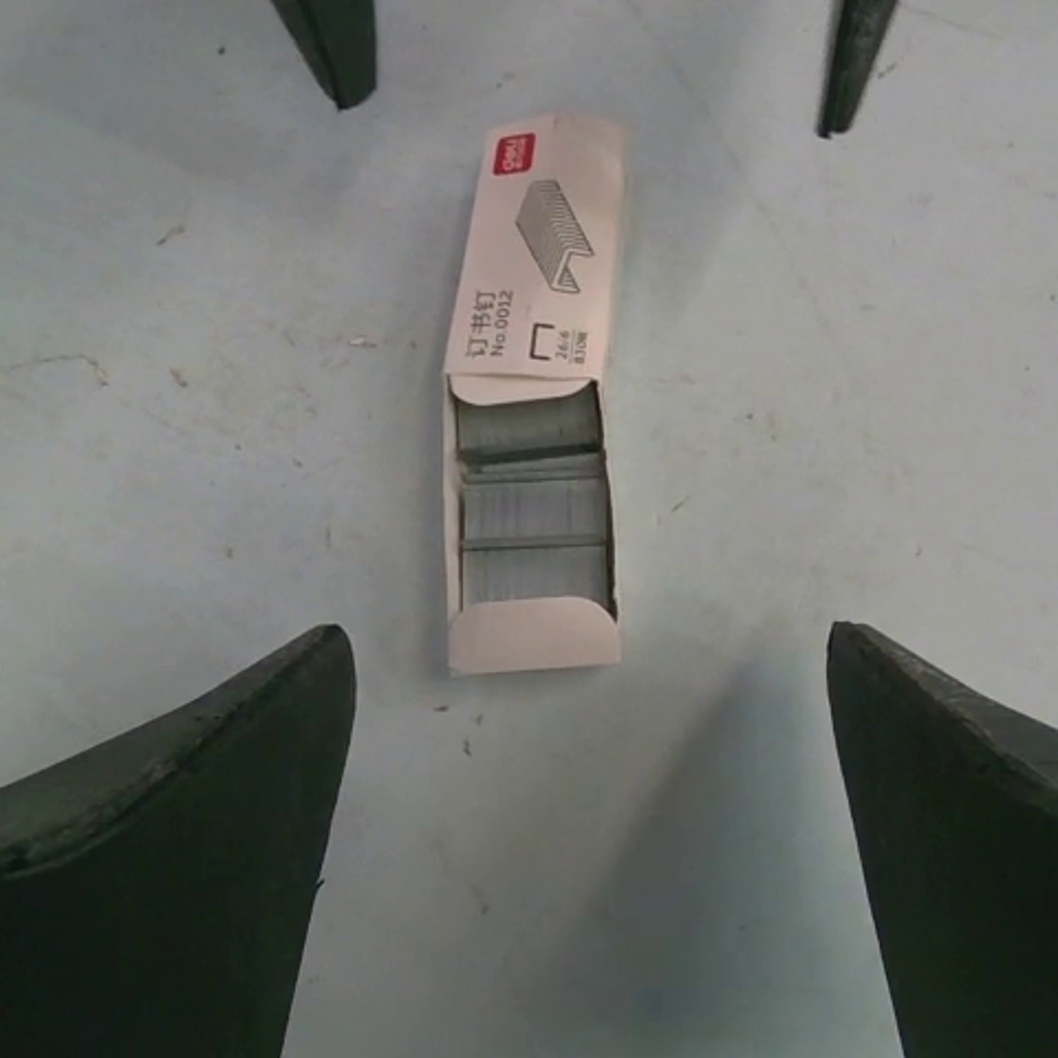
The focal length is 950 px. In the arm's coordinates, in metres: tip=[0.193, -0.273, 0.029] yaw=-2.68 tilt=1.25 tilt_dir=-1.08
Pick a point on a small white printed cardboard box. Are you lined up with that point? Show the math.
Small white printed cardboard box: pixel (534, 309)
Spot straight below the gripper: (594, 656)
Gap right in the picture ≈ -0.009 m
Gap up in the picture ≈ 0.063 m
Picture right, in the arm's axes = (cos(yaw), sin(yaw)) = (cos(-2.68), sin(-2.68)) = (-0.895, -0.445)
Picture up, in the arm's axes = (-sin(yaw), cos(yaw)) = (0.445, -0.895)
Move = gap right * picture right + gap up * picture up = -0.009 * (-0.895, -0.445) + 0.063 * (0.445, -0.895) = (0.036, -0.052) m
Target = tip + move = (0.193, -0.273) + (0.036, -0.052) = (0.229, -0.325) m
Distance to move = sqrt(0.036^2 + (-0.052)^2) = 0.063 m
Lined up (within 0.02 m)? 0.063 >= 0.02, so no
